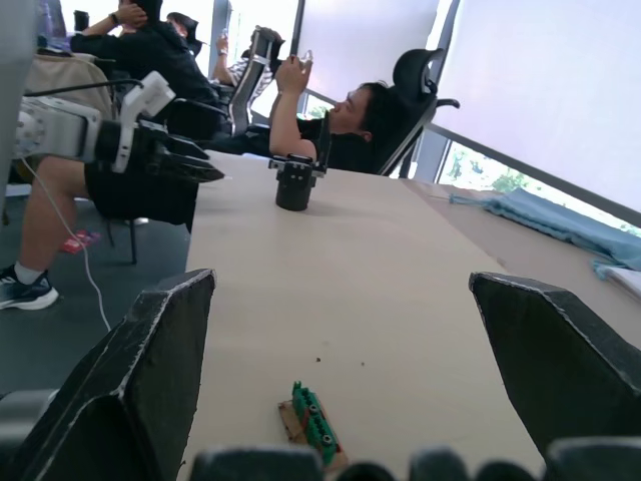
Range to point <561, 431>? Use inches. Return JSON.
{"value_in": 2.9}
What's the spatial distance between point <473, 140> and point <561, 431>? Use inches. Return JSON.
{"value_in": 57.3}
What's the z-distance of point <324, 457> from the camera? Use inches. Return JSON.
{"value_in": 8.4}
